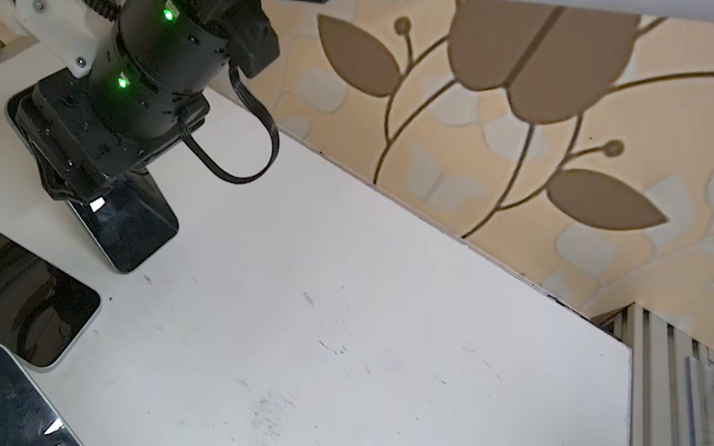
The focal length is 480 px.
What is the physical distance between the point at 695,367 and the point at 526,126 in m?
0.306

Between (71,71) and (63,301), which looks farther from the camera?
(63,301)

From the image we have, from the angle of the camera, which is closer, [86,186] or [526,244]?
[86,186]

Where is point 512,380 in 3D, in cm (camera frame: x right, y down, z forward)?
(14.0, 13.9, 46.6)

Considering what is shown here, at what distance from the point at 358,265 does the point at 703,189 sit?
1.070 ft

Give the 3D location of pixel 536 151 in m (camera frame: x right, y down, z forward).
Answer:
(0.179, -0.065, 0.552)

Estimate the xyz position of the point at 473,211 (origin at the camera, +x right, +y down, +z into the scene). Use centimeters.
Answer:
(13.3, -0.9, 61.5)

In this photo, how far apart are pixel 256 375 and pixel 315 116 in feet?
1.132

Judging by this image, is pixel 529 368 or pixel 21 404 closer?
pixel 21 404

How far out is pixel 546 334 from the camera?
0.519 metres

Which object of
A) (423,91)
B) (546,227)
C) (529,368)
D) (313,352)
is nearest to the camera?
(313,352)

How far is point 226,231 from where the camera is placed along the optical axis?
43.7cm

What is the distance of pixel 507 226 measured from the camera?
24.12 inches

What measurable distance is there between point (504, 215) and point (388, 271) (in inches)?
7.41

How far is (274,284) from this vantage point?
1.391ft

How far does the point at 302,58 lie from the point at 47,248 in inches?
13.84

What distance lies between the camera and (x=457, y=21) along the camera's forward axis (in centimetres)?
51.1

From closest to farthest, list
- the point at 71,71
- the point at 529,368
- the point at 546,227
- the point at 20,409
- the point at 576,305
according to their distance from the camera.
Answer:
the point at 20,409
the point at 71,71
the point at 529,368
the point at 546,227
the point at 576,305

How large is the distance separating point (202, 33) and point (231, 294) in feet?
0.760

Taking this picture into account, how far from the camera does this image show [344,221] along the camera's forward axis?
0.506 metres

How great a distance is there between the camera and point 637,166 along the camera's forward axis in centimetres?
53.0

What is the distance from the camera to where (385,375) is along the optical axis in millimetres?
414

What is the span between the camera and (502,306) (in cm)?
52.1
